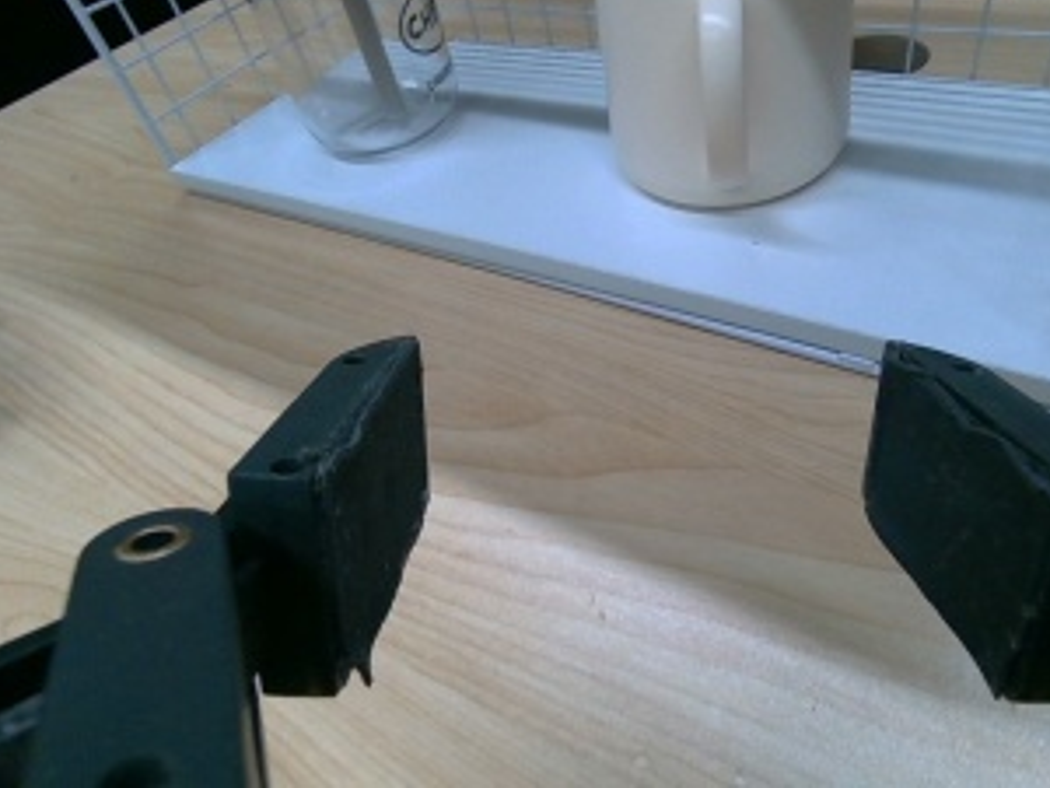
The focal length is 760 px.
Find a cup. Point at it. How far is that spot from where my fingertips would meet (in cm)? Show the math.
Where the fingertips would meet: pixel (646, 411), depth: about 11.2 cm
Cup: pixel (726, 19), depth: about 19.9 cm
Forward = object depth - fingertip depth = 19.9 - 11.2 = 8.7 cm
Right of the fingertips: about 2.8 cm
Down from the fingertips: about -9.8 cm
Distance = sqrt(forward^2 + right^2 + down^2) = sqrt(8.7^2 + 2.8^2 + (-9.8)^2) = 13.4 cm
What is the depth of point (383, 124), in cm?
32.0
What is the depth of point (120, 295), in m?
0.326
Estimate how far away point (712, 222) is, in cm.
25.9
